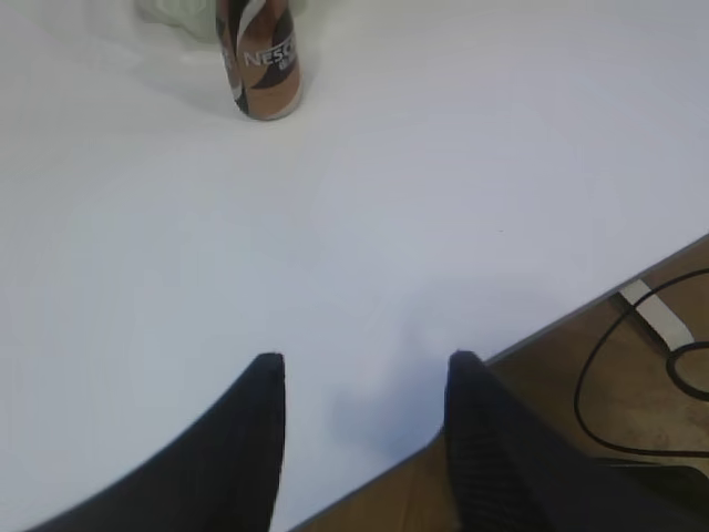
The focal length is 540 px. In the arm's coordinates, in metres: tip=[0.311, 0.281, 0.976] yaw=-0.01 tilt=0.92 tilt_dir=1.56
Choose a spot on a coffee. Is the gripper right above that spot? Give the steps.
Coffee: pixel (261, 61)
Where the gripper would land: (356, 511)
Gap right in the image ≈ -0.074 m
Gap up in the image ≈ 0.295 m
Image right, in the arm's axes = (cos(yaw), sin(yaw)) = (cos(-0.01), sin(-0.01)) = (1.000, -0.010)
Image up, in the arm's axes = (-sin(yaw), cos(yaw)) = (0.010, 1.000)
Move = gap right · image right + gap up · image up = -0.074 · (1.000, -0.010) + 0.295 · (0.010, 1.000) = (-0.071, 0.296) m
Goal = tip + move = (0.311, 0.281) + (-0.071, 0.296) = (0.240, 0.577) m
Length of the move = √((-0.071)² + 0.296²) = 0.304 m
Lined up (within 0.02 m)? 0.304 ≥ 0.02, so no
